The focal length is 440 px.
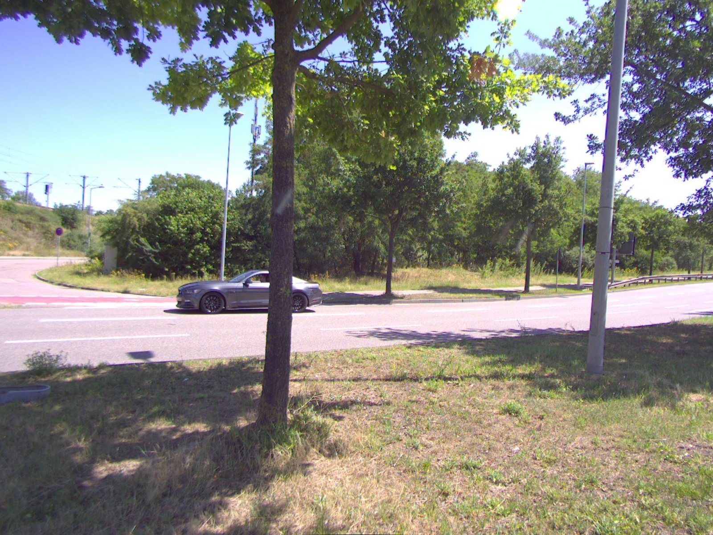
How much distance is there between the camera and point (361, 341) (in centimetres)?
852

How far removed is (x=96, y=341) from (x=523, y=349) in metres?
7.47

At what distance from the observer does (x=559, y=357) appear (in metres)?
6.84

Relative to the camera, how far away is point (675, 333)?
9.55 m

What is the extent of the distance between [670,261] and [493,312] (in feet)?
208

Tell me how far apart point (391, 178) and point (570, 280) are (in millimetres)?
23843

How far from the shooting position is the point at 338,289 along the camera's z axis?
23466 millimetres

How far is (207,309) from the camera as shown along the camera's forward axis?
13.7m

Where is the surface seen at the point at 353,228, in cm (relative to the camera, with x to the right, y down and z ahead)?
(-23, -269, 3142)

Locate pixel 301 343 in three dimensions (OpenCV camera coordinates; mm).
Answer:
(-1032, 1358, 8213)

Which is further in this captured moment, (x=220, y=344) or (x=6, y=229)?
(x=6, y=229)

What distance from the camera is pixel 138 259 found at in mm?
27284

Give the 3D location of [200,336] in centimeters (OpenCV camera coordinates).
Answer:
(-306, 130, 864)

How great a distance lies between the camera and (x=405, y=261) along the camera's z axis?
130 ft

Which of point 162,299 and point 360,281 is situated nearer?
point 162,299

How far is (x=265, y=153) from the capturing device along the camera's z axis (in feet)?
10.8

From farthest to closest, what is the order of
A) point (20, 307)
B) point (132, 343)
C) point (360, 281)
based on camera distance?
point (360, 281), point (20, 307), point (132, 343)

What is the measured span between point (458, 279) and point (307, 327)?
22.0m

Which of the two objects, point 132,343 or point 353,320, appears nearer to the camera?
point 132,343

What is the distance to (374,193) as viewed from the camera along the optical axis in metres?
19.5

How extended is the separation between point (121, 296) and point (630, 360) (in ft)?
57.9

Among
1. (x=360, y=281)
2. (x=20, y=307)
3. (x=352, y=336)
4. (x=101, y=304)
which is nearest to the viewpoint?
(x=352, y=336)

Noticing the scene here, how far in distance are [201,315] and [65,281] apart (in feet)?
51.3
